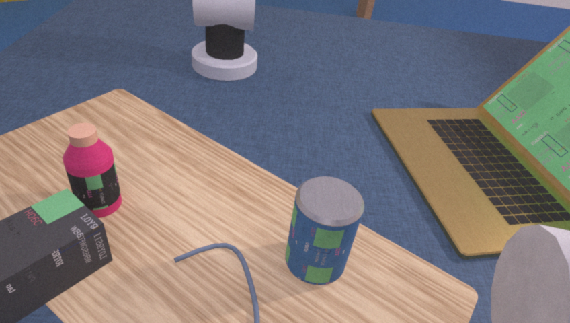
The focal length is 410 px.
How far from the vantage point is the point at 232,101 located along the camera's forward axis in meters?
0.768

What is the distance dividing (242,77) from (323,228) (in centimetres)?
49.9

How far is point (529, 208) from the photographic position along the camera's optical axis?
0.602 metres

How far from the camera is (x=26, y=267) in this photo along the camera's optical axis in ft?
1.248

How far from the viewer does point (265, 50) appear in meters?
0.958

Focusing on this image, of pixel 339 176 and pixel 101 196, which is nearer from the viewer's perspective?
pixel 101 196

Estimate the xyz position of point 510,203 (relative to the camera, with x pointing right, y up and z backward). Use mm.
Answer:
(336, -63, -607)

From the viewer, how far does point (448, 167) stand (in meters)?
0.660

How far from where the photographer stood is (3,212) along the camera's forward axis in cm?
50.7

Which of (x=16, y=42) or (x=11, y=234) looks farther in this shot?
(x=16, y=42)

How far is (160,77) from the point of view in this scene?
809 millimetres

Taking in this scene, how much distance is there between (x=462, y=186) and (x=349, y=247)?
275 millimetres

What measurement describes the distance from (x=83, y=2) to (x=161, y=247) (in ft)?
2.828

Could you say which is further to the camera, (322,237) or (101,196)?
(101,196)

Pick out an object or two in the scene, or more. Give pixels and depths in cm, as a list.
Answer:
- can (322,229): 41.1 cm
- laptop (493,156): 69.8 cm
- bottle (92,170): 47.0 cm

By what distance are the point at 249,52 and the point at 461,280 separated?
0.595 metres

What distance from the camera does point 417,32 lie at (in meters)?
1.165

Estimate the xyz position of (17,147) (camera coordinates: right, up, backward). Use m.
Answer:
(-0.395, 0.020, -0.602)
